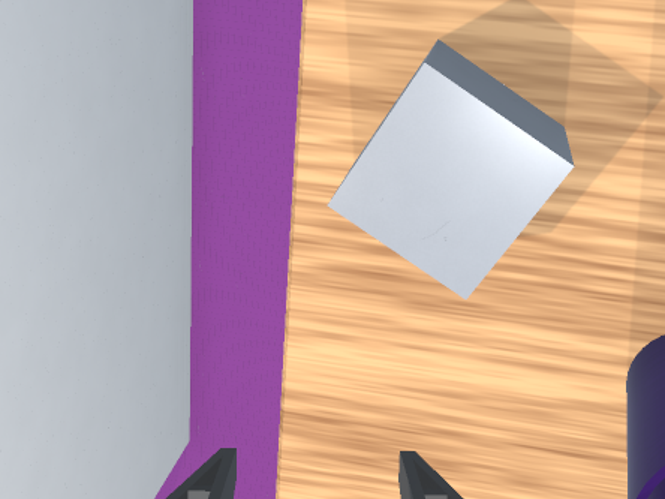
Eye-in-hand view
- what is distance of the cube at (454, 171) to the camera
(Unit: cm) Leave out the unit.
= 28.8
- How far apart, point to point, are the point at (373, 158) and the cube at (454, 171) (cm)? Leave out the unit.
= 2.6
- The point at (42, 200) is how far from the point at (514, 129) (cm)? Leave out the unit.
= 69.8
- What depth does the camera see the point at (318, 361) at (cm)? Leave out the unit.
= 38.5
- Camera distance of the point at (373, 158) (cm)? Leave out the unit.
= 29.1
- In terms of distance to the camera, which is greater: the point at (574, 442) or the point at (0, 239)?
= point at (0, 239)
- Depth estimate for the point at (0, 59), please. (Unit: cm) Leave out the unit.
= 78.1
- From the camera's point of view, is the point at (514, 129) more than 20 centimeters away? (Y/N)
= Y
